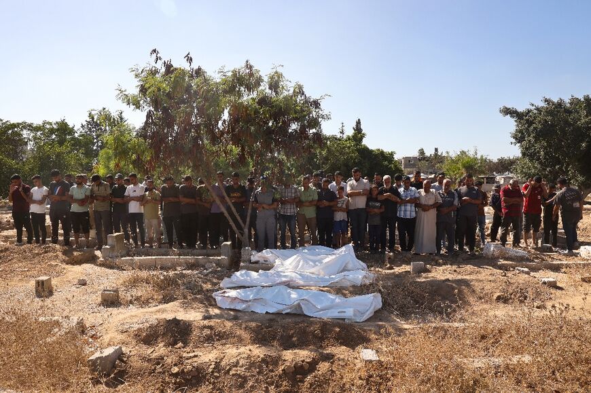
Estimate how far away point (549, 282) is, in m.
6.99
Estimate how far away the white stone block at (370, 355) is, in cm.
450.0
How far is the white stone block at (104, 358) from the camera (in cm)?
443.0
